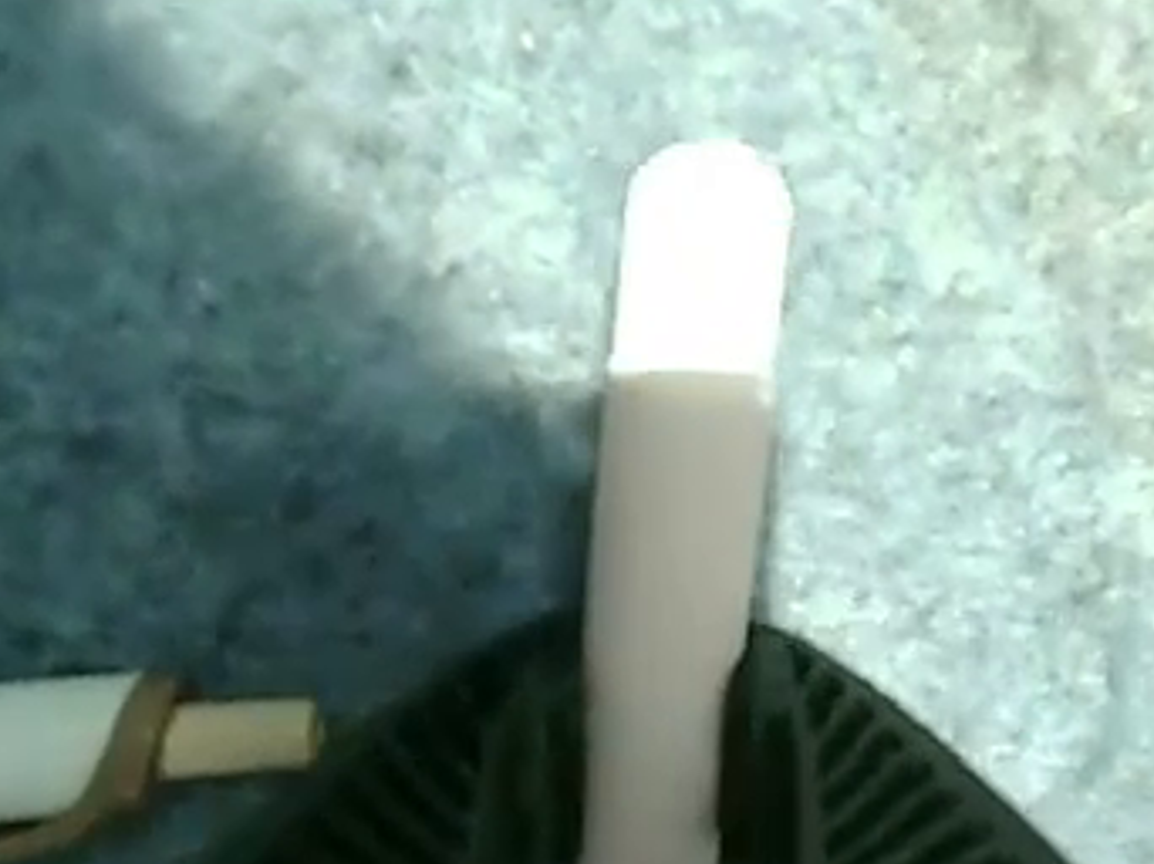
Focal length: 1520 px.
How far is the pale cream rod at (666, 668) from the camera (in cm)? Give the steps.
Actual size ≈ 1.1 cm
Endpoints: (584, 660), (729, 674)
Size in the image = sqrt((729 - 584)^2 + (674 - 660)^2) = 146 px
Distance from the camera = focal length * actual size / size in the image = 1520 * 1.1 / 146 = 11.5 cm
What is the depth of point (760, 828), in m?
0.109
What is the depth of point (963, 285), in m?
0.110
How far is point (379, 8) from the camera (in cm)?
10.3
